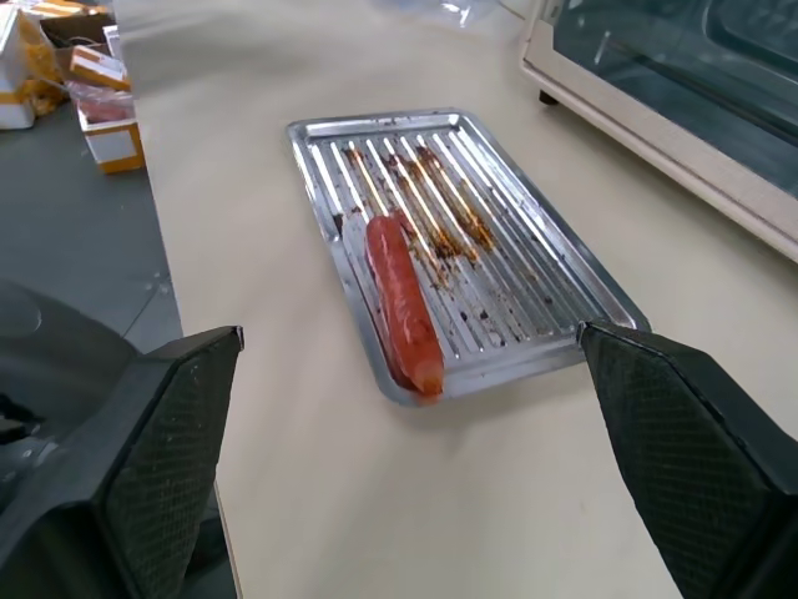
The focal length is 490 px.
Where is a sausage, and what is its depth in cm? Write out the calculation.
Position in the image: (412, 333)
Endpoints: (384, 313), (423, 300)
Size in pixels = sqrt((423 - 384)^2 + (313 - 300)^2) = 41 px
Real size ≈ 1.9 cm
Depth = focal length * real size / size in pixels = 490 * 1.9 / 41 = 22.7 cm
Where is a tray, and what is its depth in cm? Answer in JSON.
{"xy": [511, 281], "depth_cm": 26.0}
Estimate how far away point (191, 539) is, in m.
0.074
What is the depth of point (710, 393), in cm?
6.7
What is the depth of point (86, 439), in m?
0.060
